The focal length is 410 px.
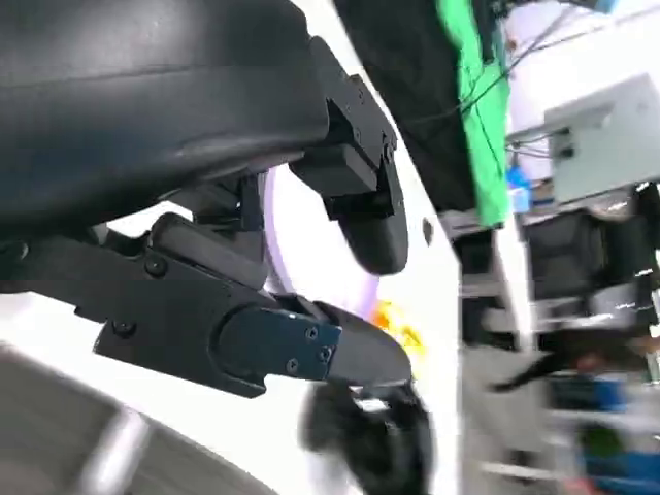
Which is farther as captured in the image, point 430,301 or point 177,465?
point 177,465

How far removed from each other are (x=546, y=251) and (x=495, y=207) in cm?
121.4

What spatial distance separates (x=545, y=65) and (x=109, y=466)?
228.3cm

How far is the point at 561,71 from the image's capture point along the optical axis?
6.325 ft

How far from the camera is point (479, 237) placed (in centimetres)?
157.3

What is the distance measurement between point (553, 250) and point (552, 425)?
299.4 cm

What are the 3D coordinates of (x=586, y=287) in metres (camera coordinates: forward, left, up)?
(2.051, -1.277, -0.195)

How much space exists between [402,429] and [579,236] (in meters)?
1.945

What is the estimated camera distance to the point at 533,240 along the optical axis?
80.00 inches

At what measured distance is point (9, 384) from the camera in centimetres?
75.1

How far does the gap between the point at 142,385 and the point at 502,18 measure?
1.412 metres

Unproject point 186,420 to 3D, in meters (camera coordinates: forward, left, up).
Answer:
(0.246, 0.091, -0.105)

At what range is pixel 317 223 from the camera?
415 mm

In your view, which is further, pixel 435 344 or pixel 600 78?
pixel 600 78

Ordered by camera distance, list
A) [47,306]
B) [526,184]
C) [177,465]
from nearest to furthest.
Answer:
[47,306] < [177,465] < [526,184]

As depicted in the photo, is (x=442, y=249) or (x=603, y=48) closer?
(x=442, y=249)

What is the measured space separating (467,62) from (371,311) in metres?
0.623

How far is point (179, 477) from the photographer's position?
993mm

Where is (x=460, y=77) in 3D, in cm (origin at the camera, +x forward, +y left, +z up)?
(82.3, -25.5, 35.0)

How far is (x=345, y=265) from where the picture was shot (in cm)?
45.6

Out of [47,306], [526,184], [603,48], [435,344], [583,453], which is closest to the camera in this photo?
[47,306]

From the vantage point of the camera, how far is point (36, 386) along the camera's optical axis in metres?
0.792

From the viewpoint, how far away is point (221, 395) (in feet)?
0.896
